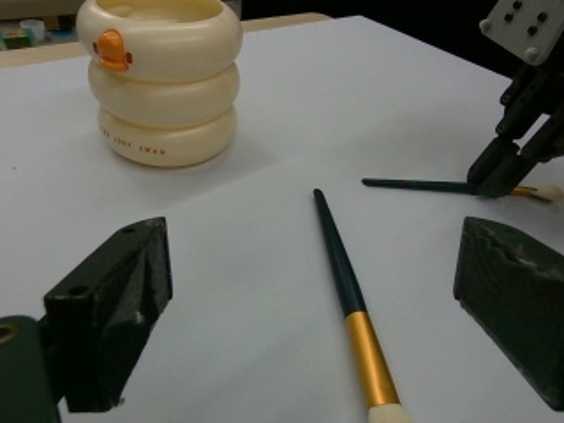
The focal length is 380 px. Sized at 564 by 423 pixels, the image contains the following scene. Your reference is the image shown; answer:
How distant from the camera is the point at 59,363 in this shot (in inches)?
2.58

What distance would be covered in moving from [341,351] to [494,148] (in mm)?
205

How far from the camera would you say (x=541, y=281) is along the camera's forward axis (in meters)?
0.070

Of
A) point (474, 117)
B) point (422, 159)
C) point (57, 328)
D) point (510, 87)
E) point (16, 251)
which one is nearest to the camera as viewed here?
point (57, 328)

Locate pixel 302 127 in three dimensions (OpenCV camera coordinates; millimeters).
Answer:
(18, -76, 346)

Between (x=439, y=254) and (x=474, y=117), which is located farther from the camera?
(x=474, y=117)

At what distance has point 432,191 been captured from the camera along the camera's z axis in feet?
0.984

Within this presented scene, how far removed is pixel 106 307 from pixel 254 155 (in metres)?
0.245

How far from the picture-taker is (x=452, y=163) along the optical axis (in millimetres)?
334

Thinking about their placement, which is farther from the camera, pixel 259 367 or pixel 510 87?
pixel 510 87

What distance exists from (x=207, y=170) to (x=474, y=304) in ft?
0.740

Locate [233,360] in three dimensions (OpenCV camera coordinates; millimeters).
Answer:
(-23, 70, 180)

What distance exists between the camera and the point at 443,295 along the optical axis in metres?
0.224

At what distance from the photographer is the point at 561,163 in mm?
355

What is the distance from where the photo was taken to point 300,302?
209mm

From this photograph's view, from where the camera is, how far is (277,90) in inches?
15.60

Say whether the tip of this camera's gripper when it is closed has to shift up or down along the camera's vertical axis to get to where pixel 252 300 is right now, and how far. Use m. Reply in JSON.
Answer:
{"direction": "down", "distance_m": 0.040}

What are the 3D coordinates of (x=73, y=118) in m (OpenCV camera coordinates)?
(-0.171, -0.076, 0.312)

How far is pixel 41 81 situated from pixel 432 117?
381 millimetres

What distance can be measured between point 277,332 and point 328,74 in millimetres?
336

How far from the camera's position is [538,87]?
0.846 ft

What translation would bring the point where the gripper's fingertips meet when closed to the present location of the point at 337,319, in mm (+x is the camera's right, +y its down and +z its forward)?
(19, 50, 90)

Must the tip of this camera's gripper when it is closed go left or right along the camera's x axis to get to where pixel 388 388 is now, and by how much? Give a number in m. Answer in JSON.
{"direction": "right", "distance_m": 0.037}

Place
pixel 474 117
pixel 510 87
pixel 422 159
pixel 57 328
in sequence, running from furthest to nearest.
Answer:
pixel 474 117
pixel 422 159
pixel 510 87
pixel 57 328

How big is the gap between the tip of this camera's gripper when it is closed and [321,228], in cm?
14.0

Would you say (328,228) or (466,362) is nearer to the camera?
(466,362)

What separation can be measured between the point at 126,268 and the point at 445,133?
365 millimetres
